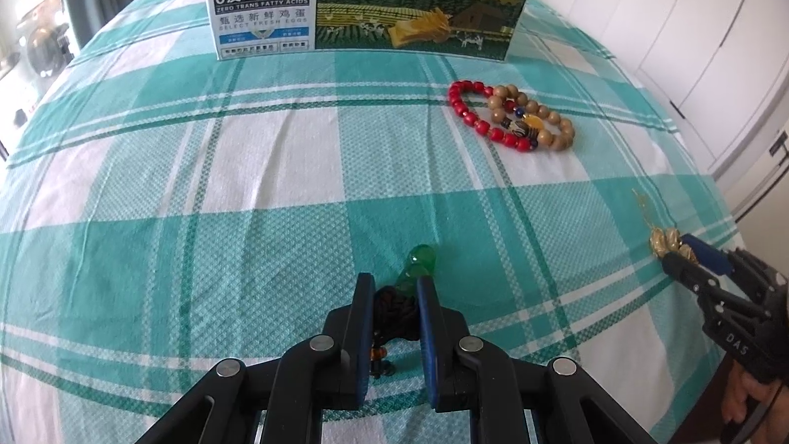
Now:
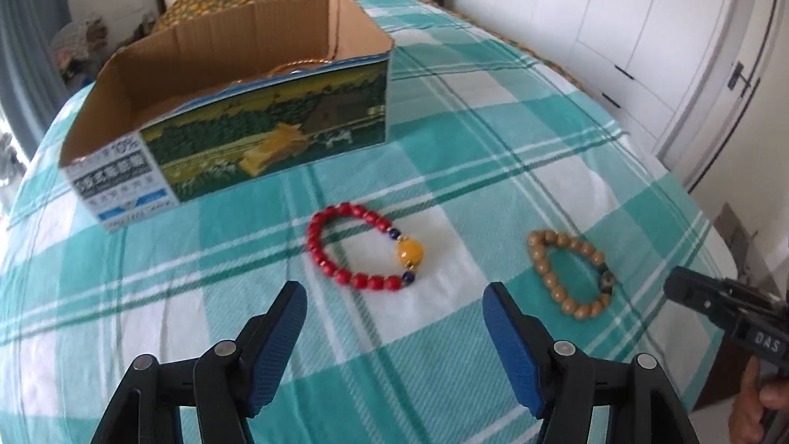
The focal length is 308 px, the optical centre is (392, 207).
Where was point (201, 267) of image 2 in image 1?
[337, 93]
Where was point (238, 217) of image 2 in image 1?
[378, 69]
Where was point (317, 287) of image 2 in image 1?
[457, 130]
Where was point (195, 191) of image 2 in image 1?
[336, 41]
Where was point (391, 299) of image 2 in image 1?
[517, 157]
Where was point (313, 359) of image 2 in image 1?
[452, 181]
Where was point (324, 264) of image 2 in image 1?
[465, 114]
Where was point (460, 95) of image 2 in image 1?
[556, 55]
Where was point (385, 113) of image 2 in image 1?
[512, 36]
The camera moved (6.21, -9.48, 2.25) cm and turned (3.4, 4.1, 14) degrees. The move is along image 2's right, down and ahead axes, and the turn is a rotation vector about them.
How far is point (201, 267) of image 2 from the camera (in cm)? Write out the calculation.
In image 1: (337, 93)
Lens distortion: too large to triangulate
Estimated depth ~ 17.8 cm
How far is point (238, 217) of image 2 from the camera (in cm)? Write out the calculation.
In image 1: (378, 69)
Lens distortion: too large to triangulate
Estimated depth ~ 20.6 cm
